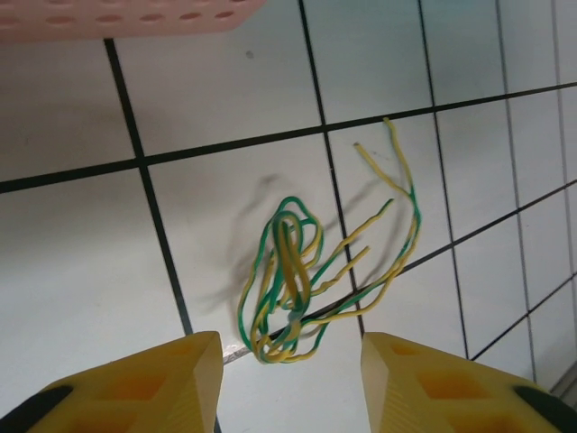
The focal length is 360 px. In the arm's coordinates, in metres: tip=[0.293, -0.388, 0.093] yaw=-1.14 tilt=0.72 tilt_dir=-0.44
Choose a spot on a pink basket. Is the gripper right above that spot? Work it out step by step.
Pink basket: pixel (27, 20)
Spot straight below the gripper: (190, 290)
Offset right in the picture ≈ -0.059 m
Offset up in the picture ≈ 0.094 m
Picture right, in the arm's axes = (cos(yaw), sin(yaw)) = (cos(-1.14), sin(-1.14)) = (0.418, -0.909)
Picture up, in the arm's axes = (-sin(yaw), cos(yaw)) = (0.909, 0.418)
Move = offset right · picture right + offset up · picture up = -0.059 · (0.418, -0.909) + 0.094 · (0.909, 0.418) = (0.061, 0.093) m
Goal = tip + move = (0.293, -0.388) + (0.061, 0.093) = (0.354, -0.295) m
Length of the move = √(0.061² + 0.093²) = 0.111 m
Lined up (within 0.02 m)? 0.111 ≥ 0.02, so no
